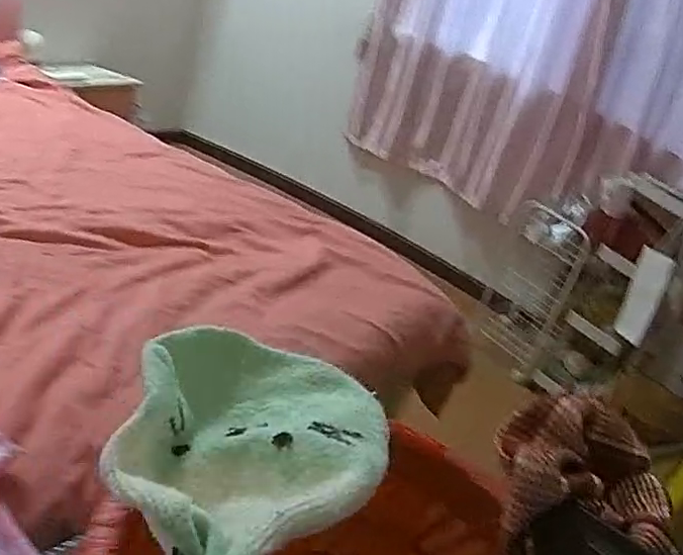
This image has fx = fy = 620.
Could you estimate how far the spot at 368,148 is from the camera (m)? Roughly 2.66m.
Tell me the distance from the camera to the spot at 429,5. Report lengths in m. Somewhere near 2.34m.
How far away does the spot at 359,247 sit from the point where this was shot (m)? The depth is 1.29m.
